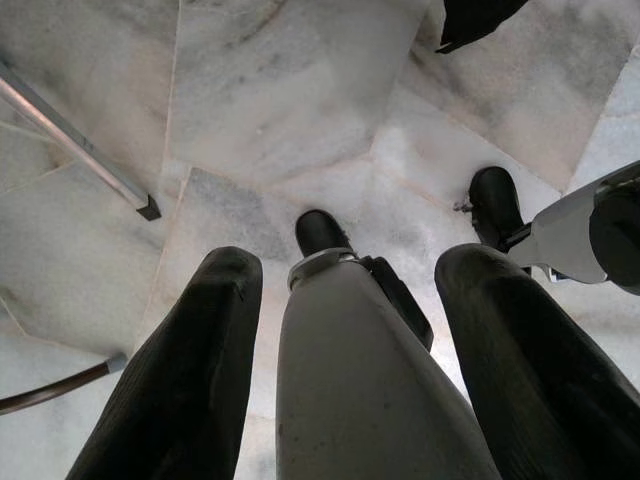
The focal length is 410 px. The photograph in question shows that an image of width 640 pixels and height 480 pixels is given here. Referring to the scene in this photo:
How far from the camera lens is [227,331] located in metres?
0.069

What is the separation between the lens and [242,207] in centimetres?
62.4

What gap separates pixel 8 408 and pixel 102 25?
55.8 cm

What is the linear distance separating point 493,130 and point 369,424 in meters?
0.611

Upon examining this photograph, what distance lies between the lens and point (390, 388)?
0.369ft

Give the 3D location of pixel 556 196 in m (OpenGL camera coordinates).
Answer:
(0.366, 0.069, -0.636)

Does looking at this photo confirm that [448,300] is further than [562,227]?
No

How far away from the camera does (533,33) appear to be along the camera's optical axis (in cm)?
60.1

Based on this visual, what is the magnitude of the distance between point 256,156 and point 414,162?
0.791 feet

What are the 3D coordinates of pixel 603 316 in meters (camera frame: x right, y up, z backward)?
(0.463, -0.127, -0.669)

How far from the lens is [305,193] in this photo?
62.3 cm

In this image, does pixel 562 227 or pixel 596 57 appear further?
pixel 596 57

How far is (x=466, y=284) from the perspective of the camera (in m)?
0.087

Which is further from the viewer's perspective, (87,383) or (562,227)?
(87,383)

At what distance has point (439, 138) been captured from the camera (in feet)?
2.024

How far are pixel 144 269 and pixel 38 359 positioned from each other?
0.233 meters

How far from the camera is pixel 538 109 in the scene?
2.020 ft

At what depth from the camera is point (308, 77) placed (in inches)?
23.65

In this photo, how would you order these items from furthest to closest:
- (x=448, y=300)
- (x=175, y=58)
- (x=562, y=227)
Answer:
(x=175, y=58) → (x=562, y=227) → (x=448, y=300)

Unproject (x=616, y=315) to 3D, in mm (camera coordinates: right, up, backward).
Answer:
(485, -125, -669)

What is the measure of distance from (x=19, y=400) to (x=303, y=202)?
488 mm

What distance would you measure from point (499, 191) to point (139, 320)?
593mm

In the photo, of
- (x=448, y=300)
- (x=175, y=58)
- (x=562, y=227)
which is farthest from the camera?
(x=175, y=58)
